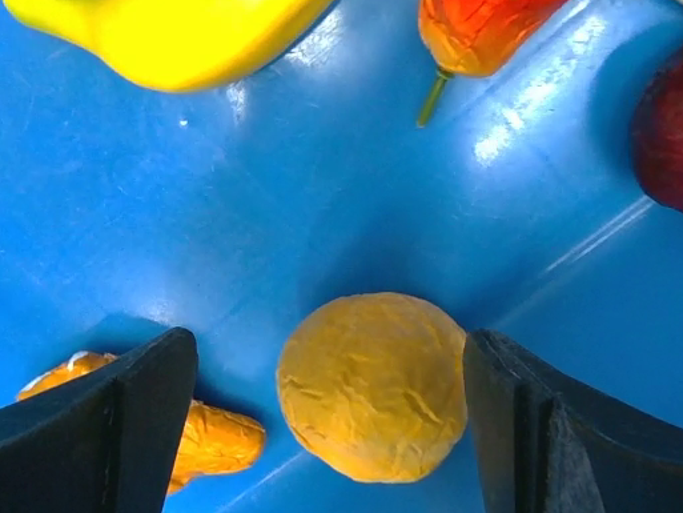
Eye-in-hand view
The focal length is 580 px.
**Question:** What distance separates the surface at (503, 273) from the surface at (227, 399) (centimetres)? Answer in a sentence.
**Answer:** The surface at (227, 399) lies at a distance from the surface at (503, 273) of about 11.5 centimetres.

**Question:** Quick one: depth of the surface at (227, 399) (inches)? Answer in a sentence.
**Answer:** In camera coordinates, the surface at (227, 399) has a depth of 8.8 inches.

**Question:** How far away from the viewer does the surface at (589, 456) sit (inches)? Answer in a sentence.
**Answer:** The range from the camera to the surface at (589, 456) is 2.8 inches.

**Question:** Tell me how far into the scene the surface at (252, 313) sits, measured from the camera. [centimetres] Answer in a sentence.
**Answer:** From where the picture was taken, the surface at (252, 313) is about 20.9 centimetres away.

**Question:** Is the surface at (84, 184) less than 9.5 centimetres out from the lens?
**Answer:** nope

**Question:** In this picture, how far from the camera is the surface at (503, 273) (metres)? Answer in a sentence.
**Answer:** The surface at (503, 273) is at a depth of 0.198 metres.

